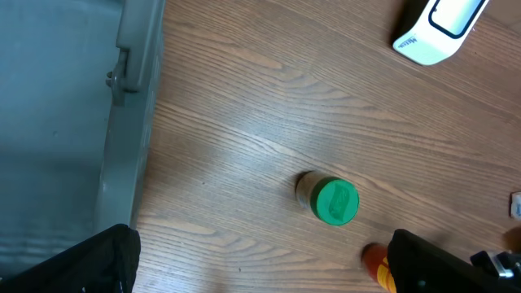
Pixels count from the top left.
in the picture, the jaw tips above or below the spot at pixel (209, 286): above
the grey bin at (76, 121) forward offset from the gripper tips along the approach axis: 0.27 meters
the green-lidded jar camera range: 0.36 meters
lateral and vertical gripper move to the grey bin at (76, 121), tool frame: 0.25 meters left, then 0.05 meters down
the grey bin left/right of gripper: left
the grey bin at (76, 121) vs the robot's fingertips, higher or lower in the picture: higher
